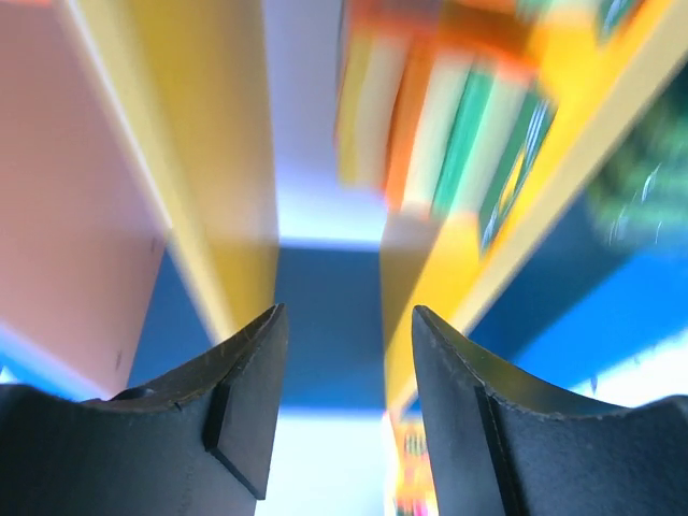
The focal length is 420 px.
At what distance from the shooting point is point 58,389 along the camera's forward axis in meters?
0.321

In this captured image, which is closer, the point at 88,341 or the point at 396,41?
the point at 396,41

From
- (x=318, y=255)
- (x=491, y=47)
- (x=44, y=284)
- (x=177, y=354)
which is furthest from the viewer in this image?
(x=318, y=255)

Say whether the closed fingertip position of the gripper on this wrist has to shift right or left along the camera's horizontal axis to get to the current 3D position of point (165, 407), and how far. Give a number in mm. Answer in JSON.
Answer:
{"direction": "left", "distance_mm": 25}

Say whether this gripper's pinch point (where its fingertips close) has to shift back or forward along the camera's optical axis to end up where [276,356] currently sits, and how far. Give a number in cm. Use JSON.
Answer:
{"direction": "back", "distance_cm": 2.1}

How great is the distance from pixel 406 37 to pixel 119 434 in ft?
0.515

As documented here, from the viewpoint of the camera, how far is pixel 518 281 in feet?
1.376

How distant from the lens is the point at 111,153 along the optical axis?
1.149ft

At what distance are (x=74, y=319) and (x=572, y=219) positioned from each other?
1.295 ft

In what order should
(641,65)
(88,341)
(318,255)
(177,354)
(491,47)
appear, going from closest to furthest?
(641,65)
(491,47)
(88,341)
(177,354)
(318,255)

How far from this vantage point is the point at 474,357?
95 millimetres

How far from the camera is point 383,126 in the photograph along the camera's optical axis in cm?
18.5

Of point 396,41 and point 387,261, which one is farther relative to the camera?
point 387,261

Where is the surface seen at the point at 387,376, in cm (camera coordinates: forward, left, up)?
(41.9, -3.5, -11.1)

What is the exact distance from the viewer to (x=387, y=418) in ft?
1.345

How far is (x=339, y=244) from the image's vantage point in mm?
506

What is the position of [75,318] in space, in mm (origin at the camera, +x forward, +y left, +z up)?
(313, 207, -40)

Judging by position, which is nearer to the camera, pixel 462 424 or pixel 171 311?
pixel 462 424

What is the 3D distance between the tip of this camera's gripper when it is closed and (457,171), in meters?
0.084

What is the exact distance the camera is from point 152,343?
1.363ft

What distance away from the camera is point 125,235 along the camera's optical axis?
383 mm

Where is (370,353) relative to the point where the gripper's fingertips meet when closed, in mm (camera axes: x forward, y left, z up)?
(286, -20, -73)

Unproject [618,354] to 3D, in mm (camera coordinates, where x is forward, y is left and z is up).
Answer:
(291, -185, -62)

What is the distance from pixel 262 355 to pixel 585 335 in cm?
29.7

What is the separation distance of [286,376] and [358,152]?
0.279 meters

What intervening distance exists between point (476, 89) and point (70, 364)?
12.89 inches

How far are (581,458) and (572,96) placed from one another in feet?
0.413
